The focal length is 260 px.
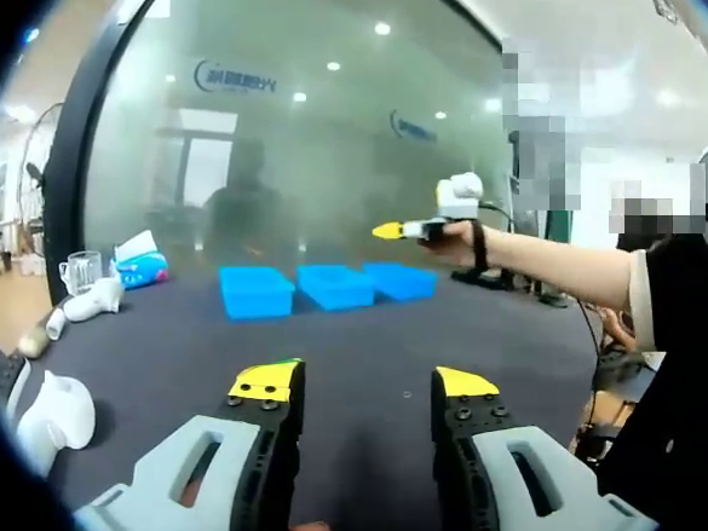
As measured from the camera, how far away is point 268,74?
533mm

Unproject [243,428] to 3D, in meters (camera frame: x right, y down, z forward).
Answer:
(-0.034, 0.049, 0.061)

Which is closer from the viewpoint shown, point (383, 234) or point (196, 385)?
point (196, 385)

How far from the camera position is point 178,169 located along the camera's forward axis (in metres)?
0.491

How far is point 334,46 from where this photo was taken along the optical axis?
59.2 centimetres

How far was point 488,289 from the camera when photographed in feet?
2.422

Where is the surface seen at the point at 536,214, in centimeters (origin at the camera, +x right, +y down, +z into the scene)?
(80.3, -22.2, 91.0)

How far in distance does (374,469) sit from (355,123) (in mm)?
810

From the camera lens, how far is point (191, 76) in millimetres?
427

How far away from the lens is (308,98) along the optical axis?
611mm

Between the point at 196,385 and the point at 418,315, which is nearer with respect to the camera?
the point at 196,385

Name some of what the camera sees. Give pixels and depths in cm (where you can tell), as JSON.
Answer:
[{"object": "tissue pack", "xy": [134, 263]}, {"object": "frosted glass wall", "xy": [292, 134]}, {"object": "dark bench", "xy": [159, 340], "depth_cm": 26.5}]

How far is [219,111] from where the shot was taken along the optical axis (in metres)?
0.503

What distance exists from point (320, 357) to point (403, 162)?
28.80 inches

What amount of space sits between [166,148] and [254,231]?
33.5cm

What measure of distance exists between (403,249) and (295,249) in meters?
0.397

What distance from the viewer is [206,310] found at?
0.394m

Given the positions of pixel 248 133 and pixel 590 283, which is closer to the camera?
pixel 590 283
